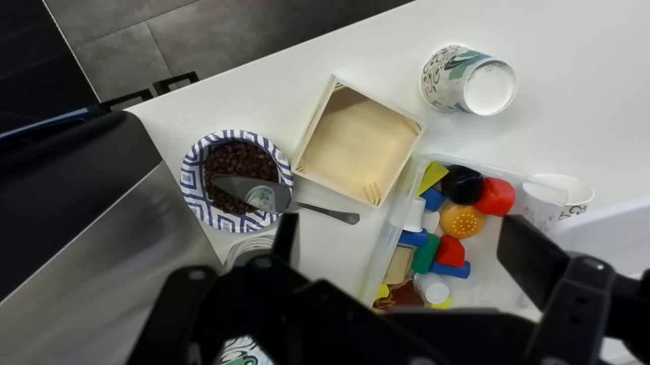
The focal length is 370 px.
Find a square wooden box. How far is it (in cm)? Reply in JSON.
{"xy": [358, 144], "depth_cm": 53.2}
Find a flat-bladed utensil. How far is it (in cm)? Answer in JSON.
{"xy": [264, 195], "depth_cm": 53.0}
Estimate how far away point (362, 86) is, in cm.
50.7
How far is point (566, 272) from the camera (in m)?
0.111
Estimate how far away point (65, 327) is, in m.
0.270
